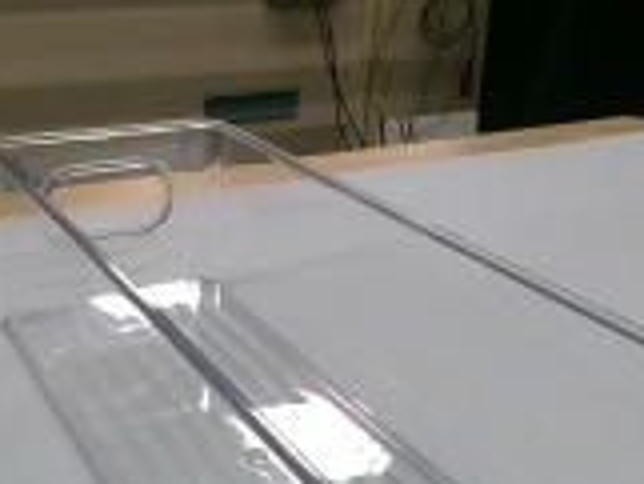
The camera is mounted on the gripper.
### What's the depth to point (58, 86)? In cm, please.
150 cm

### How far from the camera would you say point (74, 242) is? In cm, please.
23 cm

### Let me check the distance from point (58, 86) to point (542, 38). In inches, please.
35 in

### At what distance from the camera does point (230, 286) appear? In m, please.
0.36 m

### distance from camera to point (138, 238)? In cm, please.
34 cm

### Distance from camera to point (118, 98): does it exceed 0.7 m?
yes

